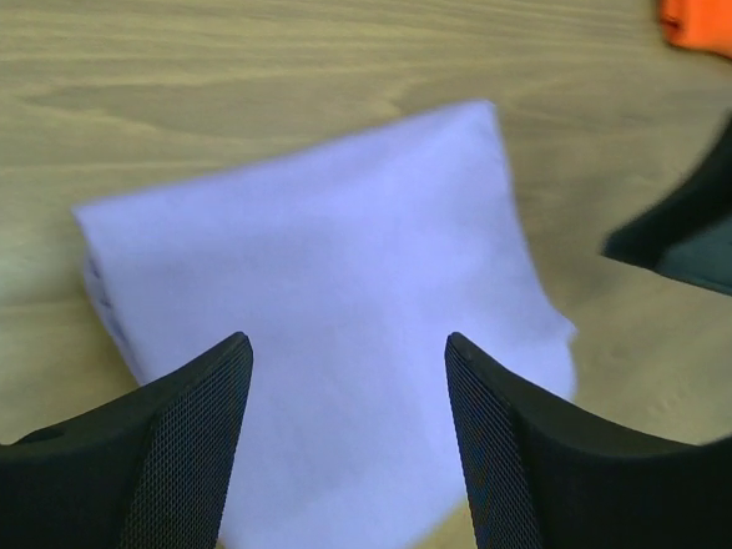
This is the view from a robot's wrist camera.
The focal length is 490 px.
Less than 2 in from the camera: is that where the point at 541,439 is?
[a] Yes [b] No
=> b
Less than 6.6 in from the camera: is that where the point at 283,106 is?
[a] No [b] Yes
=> a
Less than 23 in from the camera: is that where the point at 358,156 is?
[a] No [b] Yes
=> b
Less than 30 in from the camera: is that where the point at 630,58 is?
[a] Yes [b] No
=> a
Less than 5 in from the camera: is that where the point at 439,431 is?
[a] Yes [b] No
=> b
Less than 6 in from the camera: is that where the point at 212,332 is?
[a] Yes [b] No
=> b
